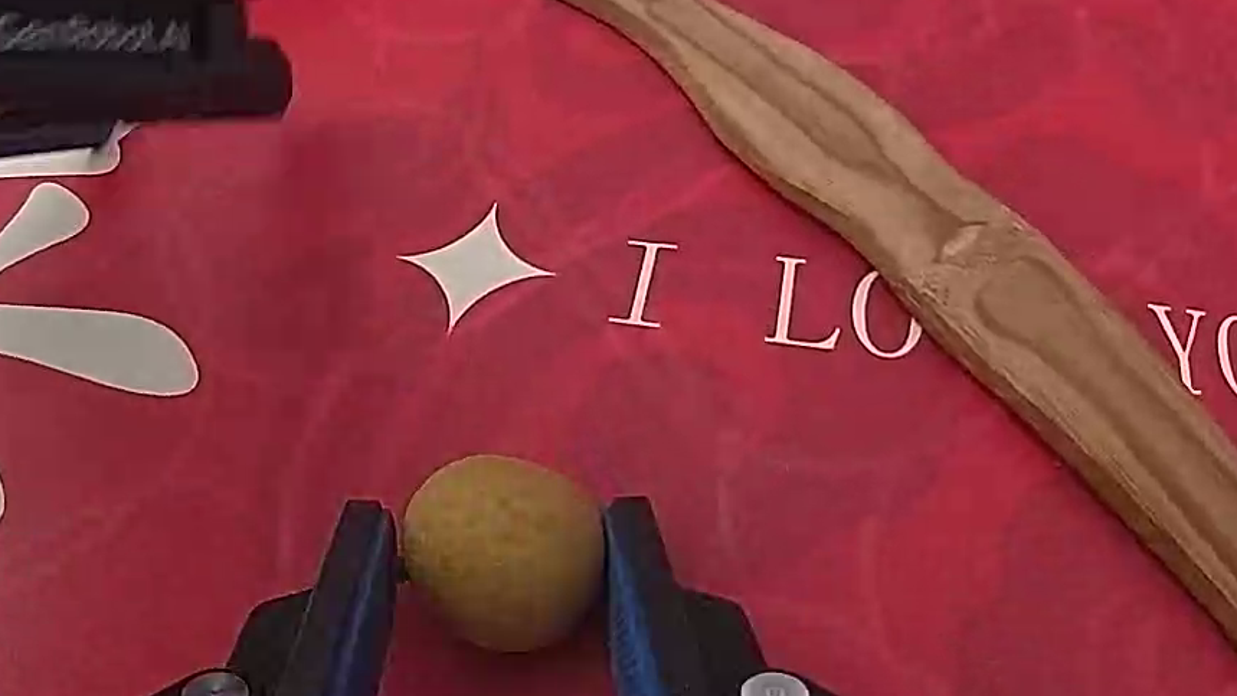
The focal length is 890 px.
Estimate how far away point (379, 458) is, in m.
0.147
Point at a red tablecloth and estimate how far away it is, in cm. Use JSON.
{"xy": [922, 6], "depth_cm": 18.2}
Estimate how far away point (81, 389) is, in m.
0.170
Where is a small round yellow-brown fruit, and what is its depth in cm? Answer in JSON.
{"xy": [504, 571], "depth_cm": 10.5}
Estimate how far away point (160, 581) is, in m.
0.142
